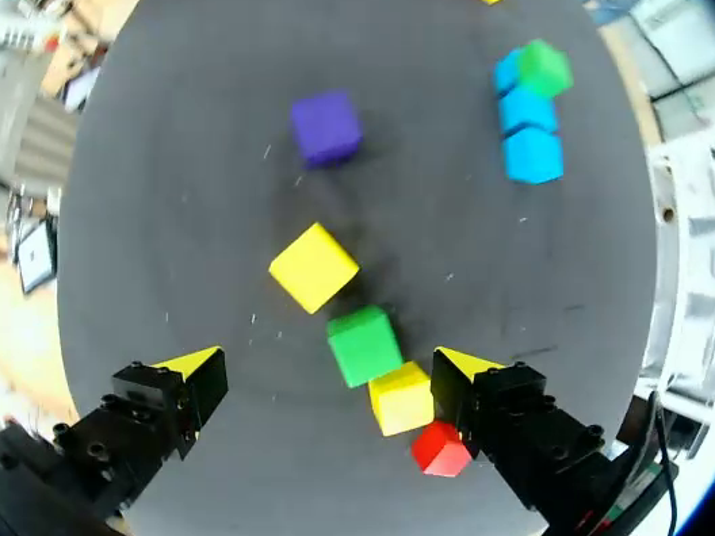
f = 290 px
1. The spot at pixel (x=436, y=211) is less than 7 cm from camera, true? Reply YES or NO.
NO.
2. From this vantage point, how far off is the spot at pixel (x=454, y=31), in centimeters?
16.6 cm.
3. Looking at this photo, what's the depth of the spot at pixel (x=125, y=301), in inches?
5.6 in.
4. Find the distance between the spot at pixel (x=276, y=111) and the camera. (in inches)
5.9 in.
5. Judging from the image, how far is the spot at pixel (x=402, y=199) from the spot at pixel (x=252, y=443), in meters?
0.186 m.
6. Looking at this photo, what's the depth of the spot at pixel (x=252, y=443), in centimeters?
15.7 cm.
